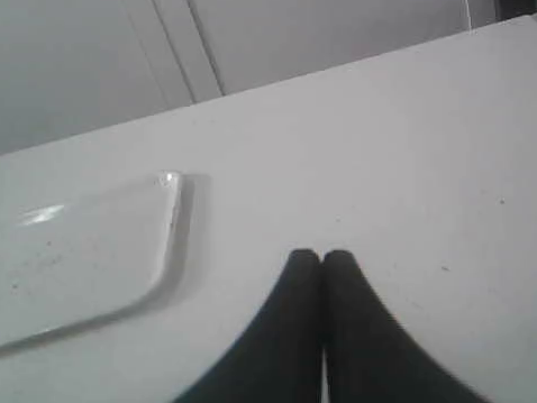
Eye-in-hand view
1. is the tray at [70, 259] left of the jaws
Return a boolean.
true
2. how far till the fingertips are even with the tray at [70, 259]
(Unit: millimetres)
approximately 313 mm
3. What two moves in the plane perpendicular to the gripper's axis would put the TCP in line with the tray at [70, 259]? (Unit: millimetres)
left by 205 mm, down by 187 mm
